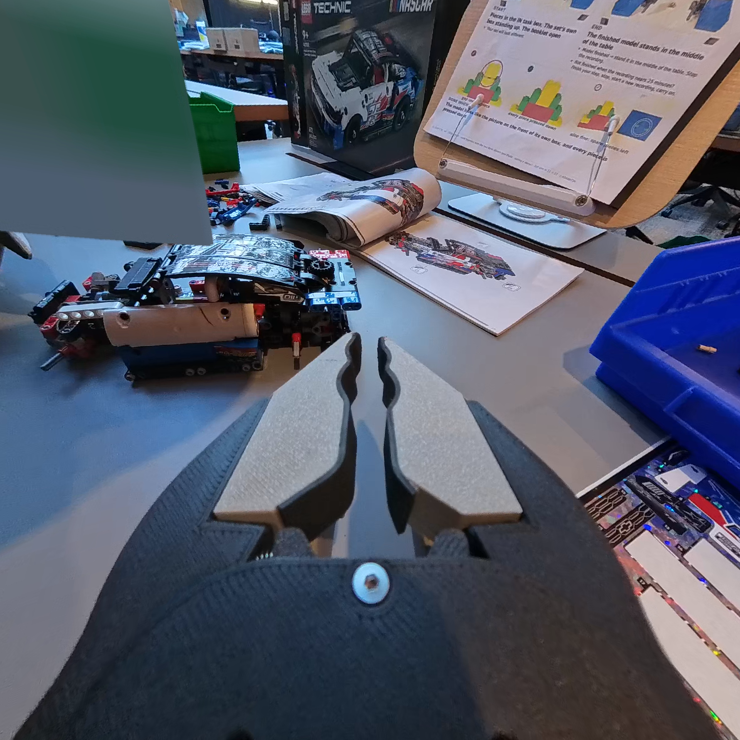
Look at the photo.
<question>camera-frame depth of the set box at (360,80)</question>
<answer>0.584 m.</answer>
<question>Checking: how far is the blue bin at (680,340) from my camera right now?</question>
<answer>0.285 m.</answer>
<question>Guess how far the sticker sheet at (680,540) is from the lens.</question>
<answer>0.172 m.</answer>
